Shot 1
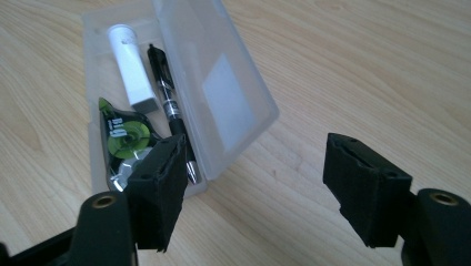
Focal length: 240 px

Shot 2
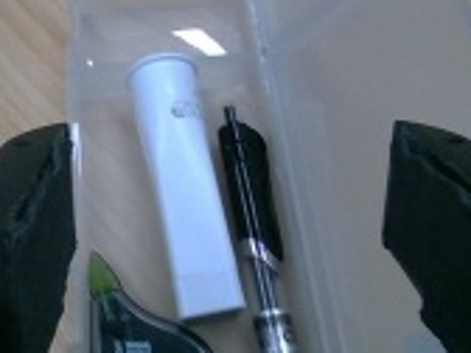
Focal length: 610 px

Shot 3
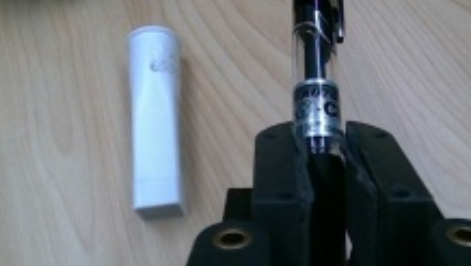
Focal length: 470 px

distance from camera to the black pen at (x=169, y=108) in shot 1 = 19.4 centimeters.
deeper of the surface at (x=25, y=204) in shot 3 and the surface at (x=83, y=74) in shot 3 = The surface at (x=83, y=74) in shot 3.
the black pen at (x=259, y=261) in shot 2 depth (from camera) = 19.7 centimeters.
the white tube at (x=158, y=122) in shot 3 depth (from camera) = 20.7 centimeters.
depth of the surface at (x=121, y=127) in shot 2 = 22.5 centimeters.
